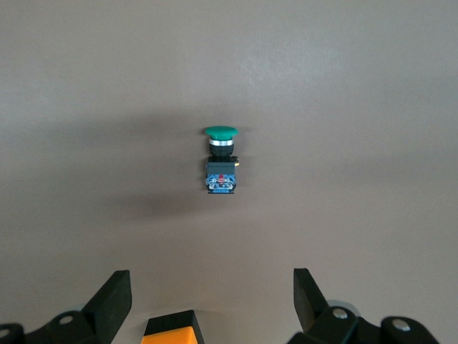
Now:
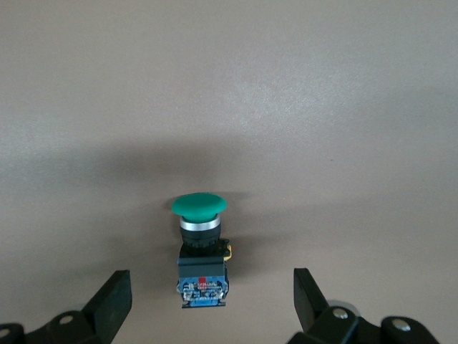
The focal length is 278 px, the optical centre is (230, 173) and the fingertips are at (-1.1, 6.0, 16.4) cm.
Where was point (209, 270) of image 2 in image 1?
[225, 170]
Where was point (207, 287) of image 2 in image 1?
[223, 181]
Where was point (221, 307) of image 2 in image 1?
[231, 195]
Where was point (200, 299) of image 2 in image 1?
[219, 188]
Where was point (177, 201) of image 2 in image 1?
[207, 128]
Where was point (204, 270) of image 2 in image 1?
[222, 170]
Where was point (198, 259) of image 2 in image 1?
[219, 163]
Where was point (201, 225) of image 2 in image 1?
[222, 142]
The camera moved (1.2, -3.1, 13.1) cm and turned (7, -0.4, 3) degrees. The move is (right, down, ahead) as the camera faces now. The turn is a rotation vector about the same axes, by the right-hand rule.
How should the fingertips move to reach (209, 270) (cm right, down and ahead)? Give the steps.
Same point in image 1: (225, 170)
Lens distortion: small
Corrected for the turn = (225, 170) rotated by (-7, 0.4, -3) degrees = (228, 204)
Parallax in y = 204 - 270 = -66 px
Pixels from centre = 204 - 173 = 31 px
Depth = (focal length * move down - pixels from centre * move ahead) / parallax = (278 * (-3.1) - 31 * 13.1) / (-66) = (-861.8 - 406.1) / (-66) = -1267.9 / (-66) = 19.2 cm
Right of the camera = (x - centre x) * depth / focal length = (209 - 230) * 19.2 / 278 = -1.5 cm
Down from the camera = (y - centre y) * depth / focal length = (270 - 173) * 19.2 / 278 = 6.7 cm
From the fingertips = (right, down, depth) - fingertips = (-1.5, 6.7, 19.2) - (-1.1, 6.0, 16.4) = (-0.4, 0.7, 2.8) cm
Is that point where the fingertips would close? no
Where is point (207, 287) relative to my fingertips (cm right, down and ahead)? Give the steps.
Same point in image 1: (223, 181)
Lens distortion: small
Corrected for the turn = (223, 181) rotated by (-7, 0.4, -3) degrees = (226, 216)
Parallax in y = 216 - 287 = -71 px
Pixels from centre = 216 - 173 = 43 px
Depth = (focal length * move down - pixels from centre * move ahead) / parallax = (278 * (-3.1) - 43 * 13.1) / (-71) = (-861.8 - 563.3) / (-71) = -1425.1 / (-71) = 20.1 cm
Right of the camera = (x - centre x) * depth / focal length = (207 - 230) * 20.1 / 278 = -1.7 cm
Down from the camera = (y - centre y) * depth / focal length = (287 - 173) * 20.1 / 278 = 8.2 cm
From the fingertips = (right, down, depth) - fingertips = (-1.7, 8.2, 20.1) - (-1.1, 6.0, 16.4) = (-0.6, 2.2, 3.7) cm
Is that point where the fingertips would close? no
